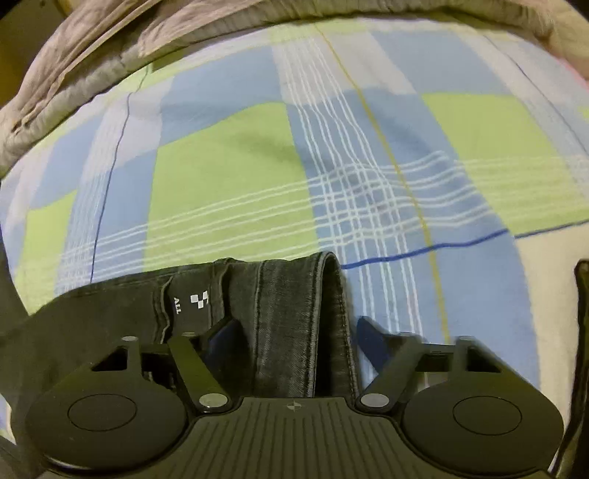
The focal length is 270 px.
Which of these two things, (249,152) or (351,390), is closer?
(351,390)

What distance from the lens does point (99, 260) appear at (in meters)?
0.21

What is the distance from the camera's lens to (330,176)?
19.5 cm

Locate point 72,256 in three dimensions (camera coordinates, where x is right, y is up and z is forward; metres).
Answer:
(-0.228, 0.000, 0.224)

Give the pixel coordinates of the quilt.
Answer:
[110,48]

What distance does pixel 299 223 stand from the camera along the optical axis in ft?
0.61

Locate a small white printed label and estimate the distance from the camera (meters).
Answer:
(193, 300), 0.146 meters

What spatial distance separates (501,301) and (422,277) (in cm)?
6.3

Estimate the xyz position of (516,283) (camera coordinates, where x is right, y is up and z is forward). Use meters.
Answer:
(0.159, -0.019, 0.140)

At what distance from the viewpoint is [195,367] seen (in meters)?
0.07

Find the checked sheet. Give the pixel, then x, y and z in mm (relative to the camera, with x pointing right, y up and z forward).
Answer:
(220,165), at (-58, 78, 224)

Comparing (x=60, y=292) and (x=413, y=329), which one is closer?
(x=413, y=329)

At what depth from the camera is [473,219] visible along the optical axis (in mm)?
162

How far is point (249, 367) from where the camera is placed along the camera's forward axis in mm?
125

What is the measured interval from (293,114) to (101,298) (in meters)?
0.22

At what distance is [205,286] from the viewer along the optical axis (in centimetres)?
14.6

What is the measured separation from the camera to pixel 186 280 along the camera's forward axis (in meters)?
0.15

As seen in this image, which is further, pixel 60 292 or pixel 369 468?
pixel 60 292

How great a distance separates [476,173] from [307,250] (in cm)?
15.2

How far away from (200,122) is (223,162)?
0.244 ft
